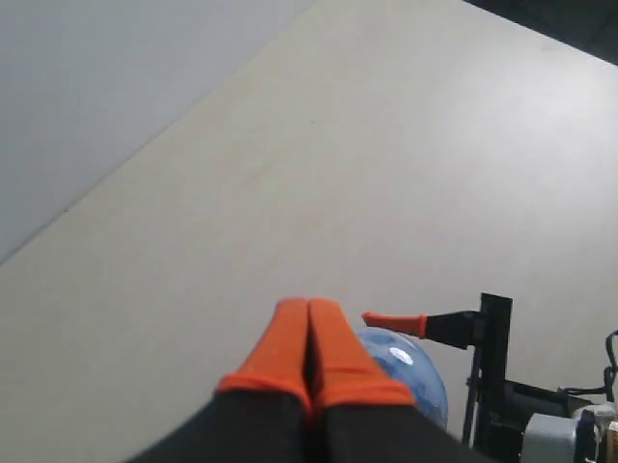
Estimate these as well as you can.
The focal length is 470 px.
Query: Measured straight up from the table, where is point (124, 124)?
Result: Measured up from the table, point (124, 124) is at 5.0 cm.
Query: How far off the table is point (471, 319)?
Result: Relative to the table, the height of point (471, 319) is 17.0 cm.
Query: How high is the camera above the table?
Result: The lens's height over the table is 46.7 cm.
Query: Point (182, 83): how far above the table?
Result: Measured up from the table, point (182, 83) is at 4.7 cm.
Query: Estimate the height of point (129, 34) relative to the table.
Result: Measured up from the table, point (129, 34) is at 14.3 cm.
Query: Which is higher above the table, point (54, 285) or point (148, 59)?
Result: The one that's higher is point (148, 59).
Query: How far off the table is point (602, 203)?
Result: Point (602, 203) is 0.0 cm above the table.
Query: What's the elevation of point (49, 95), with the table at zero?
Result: Measured up from the table, point (49, 95) is at 13.8 cm.
